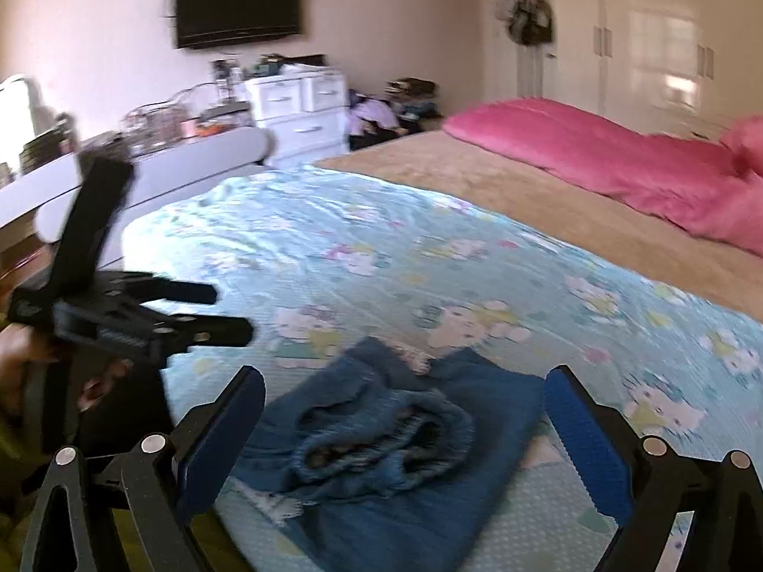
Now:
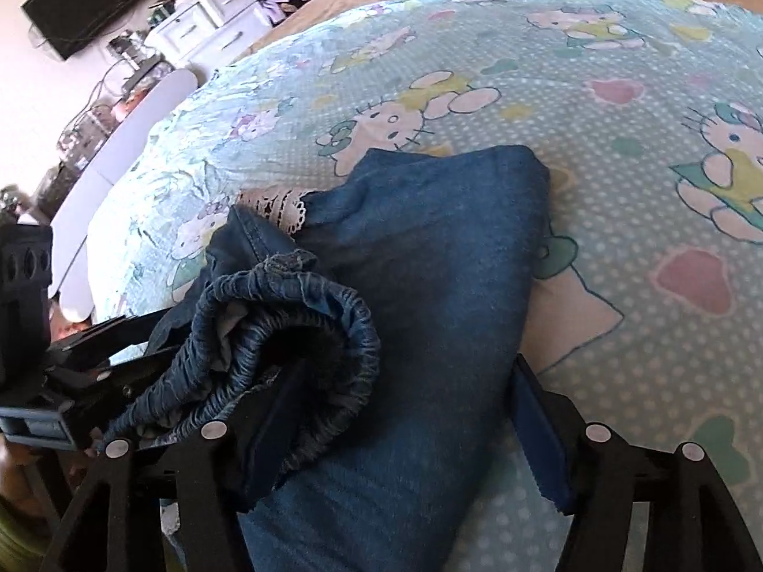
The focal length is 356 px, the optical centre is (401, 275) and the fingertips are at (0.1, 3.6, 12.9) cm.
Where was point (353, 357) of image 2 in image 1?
[453, 445]
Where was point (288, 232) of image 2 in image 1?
[413, 372]
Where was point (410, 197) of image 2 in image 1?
[486, 384]
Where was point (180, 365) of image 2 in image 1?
[370, 425]
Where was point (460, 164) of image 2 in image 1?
[513, 377]
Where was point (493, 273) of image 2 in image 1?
[518, 428]
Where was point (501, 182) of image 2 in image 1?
[531, 393]
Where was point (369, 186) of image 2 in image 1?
[466, 370]
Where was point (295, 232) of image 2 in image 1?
[418, 375]
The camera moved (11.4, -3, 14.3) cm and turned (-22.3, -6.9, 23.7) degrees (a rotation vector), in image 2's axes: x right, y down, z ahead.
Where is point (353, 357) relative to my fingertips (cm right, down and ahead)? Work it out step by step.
In image 1: (453, 445)
Lens distortion: too large to triangulate
Depth by eye ≈ 10.6 cm
Right of the camera = (x - centre x) * depth / focal length = (353 - 401) * 10.6 / 356 = -1.4 cm
Down from the camera = (y - centre y) * depth / focal length = (357 - 275) * 10.6 / 356 = 2.4 cm
Offset = (right, down, depth) - fingertips = (-1.4, 2.4, 10.6) - (0.1, 3.6, 12.9) = (-1.5, -1.2, -2.3) cm
Between the fingers? maybe
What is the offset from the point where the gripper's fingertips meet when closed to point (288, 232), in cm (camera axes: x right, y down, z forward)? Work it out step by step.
In image 1: (413, 372)
Lens distortion: small
With the camera's turn undone = (413, 372) rotated by (22.3, 6.9, -23.7) degrees = (464, 213)
Disparity in x = 464 - 288 = 176 px
Pixels from centre = 464 - 401 = 63 px
Depth = (focal length * move right - pixels from centre * move ahead) / disparity = (356 * 11.4 - 63 * 14.3) / 176 = (4058.4 - 900.9) / 176 = 3157.5 / 176 = 17.9 cm
Right of the camera ≈ -6.0 cm
Down from the camera ≈ -2.2 cm
Offset = (right, down, depth) - fingertips = (-6.0, -2.2, 17.9) - (0.1, 3.6, 12.9) = (-6.1, -5.8, 5.0) cm
Between the fingers? no
